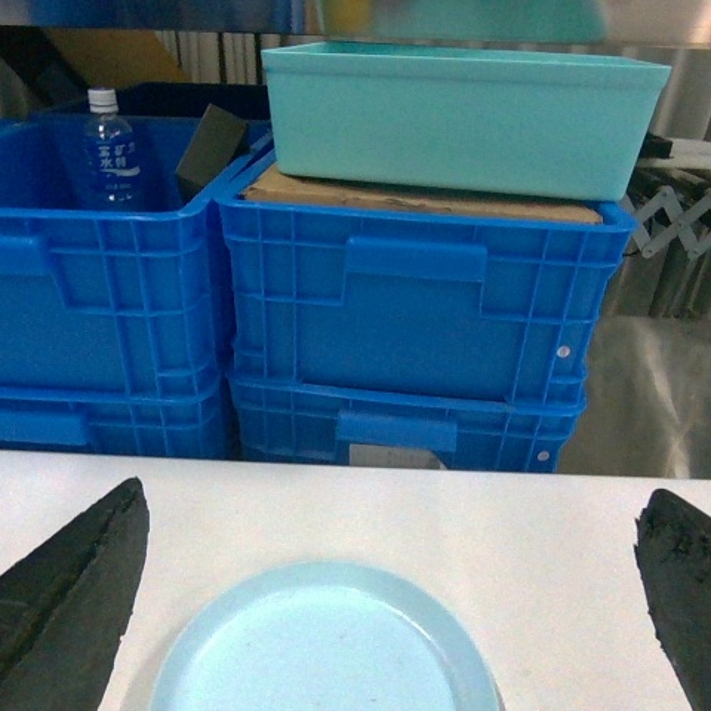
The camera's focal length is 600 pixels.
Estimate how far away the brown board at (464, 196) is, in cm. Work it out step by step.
Real size ≈ 27.1 cm
Edges: (254, 181), (585, 206)
Apparent size = √((585 − 254)² + (206 − 181)²) = 332 px
Depth = focal length × real size / apparent size = 600 × 27.1 / 332 = 49.0 cm
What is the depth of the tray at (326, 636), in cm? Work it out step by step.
Real size ≈ 17.2 cm
Edges: (178, 636), (468, 636)
Apparent size = 468 − 178 = 290 px
Depth = focal length × real size / apparent size = 600 × 17.2 / 290 = 35.6 cm
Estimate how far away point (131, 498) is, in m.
0.090
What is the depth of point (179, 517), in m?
0.443
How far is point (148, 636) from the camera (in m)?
0.355
